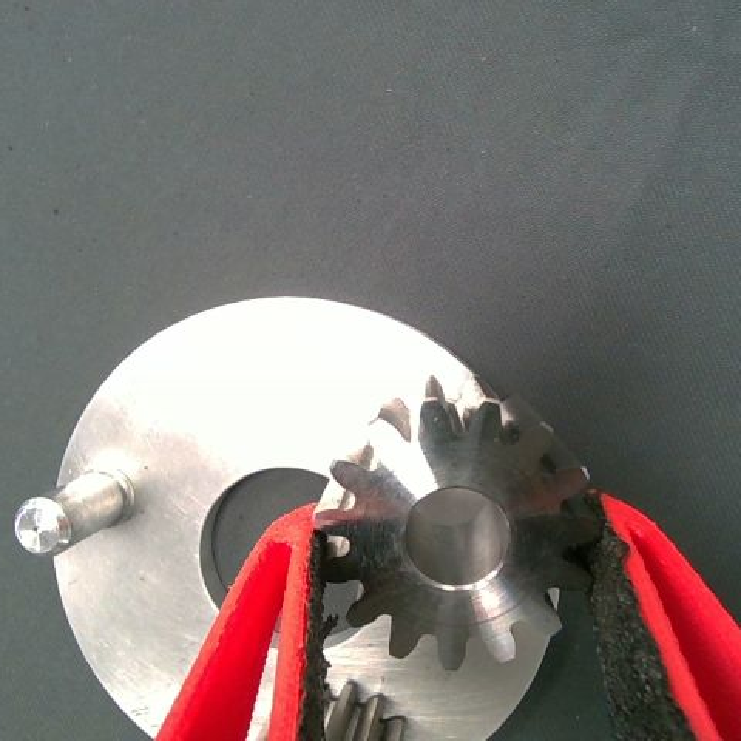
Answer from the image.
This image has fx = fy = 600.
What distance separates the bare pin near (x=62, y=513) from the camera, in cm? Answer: 13.6 cm
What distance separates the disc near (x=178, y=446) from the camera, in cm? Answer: 15.5 cm
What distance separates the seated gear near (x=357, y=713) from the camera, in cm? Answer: 15.1 cm
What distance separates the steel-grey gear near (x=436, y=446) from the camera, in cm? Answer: 8.5 cm
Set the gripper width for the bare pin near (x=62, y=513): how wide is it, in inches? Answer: 0.5 in
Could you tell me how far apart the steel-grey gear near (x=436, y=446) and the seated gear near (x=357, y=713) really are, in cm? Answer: 10.2 cm
